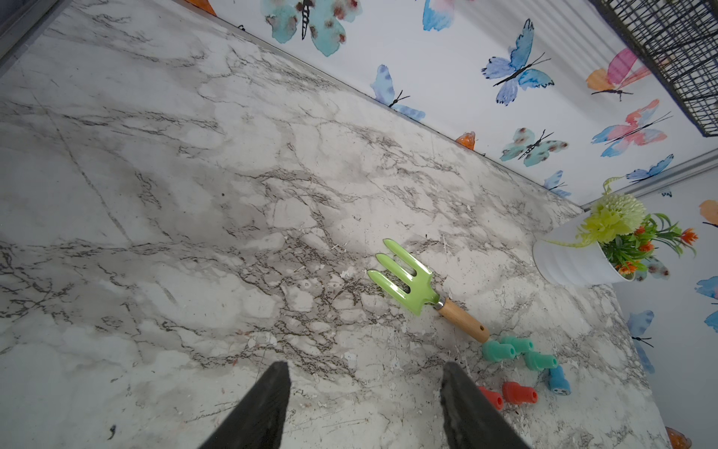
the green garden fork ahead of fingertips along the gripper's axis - 0.210 metres.
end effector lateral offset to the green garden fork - Right by 0.083 metres.
